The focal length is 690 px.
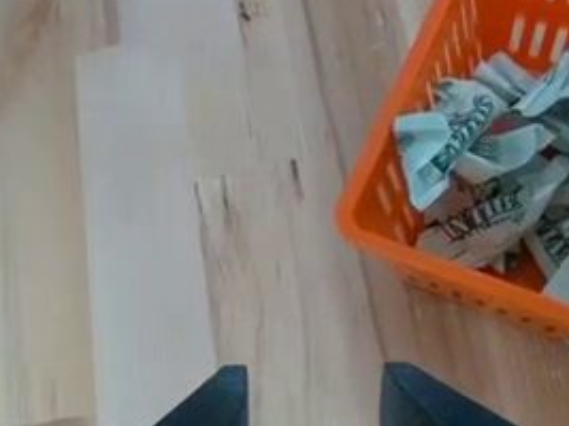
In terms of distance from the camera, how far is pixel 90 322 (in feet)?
0.792

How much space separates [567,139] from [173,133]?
0.140m

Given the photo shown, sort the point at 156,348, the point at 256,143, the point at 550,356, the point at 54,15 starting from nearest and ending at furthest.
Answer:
the point at 550,356 → the point at 156,348 → the point at 256,143 → the point at 54,15

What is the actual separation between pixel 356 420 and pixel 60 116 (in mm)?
168

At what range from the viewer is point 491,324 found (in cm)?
21.8

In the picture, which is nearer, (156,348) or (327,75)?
(156,348)

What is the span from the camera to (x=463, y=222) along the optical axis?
207 mm

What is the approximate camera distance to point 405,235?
21.8 centimetres

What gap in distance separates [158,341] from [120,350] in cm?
1.4

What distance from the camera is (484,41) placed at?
0.240 metres

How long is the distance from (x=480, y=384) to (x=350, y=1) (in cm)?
15.4

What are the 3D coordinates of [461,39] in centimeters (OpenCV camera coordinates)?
(5.4, -5.3, 22.1)

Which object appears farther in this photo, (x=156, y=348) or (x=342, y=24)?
(x=342, y=24)

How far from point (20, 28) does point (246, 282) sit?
0.159 m

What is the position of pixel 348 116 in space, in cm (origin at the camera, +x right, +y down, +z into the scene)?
(2.3, -3.5, 25.7)

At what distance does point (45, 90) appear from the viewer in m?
0.286

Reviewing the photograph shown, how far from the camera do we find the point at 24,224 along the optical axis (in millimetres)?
263

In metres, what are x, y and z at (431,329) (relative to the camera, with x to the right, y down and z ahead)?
(0.047, 0.037, 0.221)

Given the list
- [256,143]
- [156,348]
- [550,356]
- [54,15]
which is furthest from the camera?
[54,15]

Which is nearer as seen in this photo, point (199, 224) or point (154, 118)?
point (199, 224)

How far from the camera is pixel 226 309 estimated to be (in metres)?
0.235

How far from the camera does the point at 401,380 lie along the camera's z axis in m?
0.097

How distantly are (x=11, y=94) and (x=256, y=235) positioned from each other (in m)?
0.127
